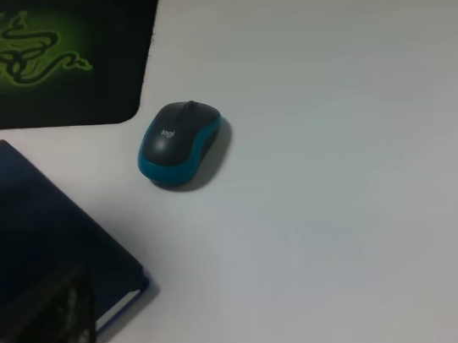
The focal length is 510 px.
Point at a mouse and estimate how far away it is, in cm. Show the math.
Pixel: (179, 143)
Endpoints: (154, 182), (199, 103)
Apparent size = sqrt((199 - 154)**2 + (182 - 103)**2) = 91 px
Actual size ~ 8.2 cm
Depth = focal length * actual size / apparent size = 510 * 8.2 / 91 = 46.0 cm
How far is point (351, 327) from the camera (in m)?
0.363
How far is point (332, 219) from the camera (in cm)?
41.7
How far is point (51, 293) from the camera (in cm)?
10.1
